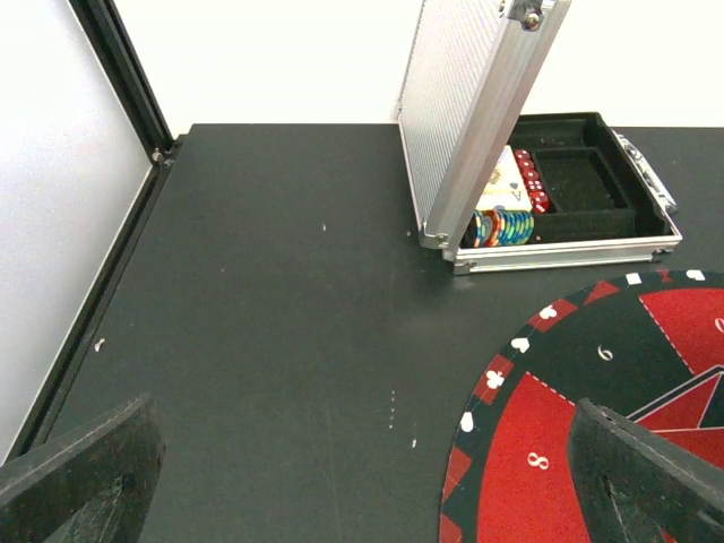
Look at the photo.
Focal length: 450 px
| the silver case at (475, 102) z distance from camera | 276 mm |
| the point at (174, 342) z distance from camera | 375 mm |
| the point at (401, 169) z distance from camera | 508 mm |
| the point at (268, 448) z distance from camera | 320 mm |
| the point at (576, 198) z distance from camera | 461 mm |
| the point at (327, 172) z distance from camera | 507 mm |
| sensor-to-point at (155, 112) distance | 550 mm |
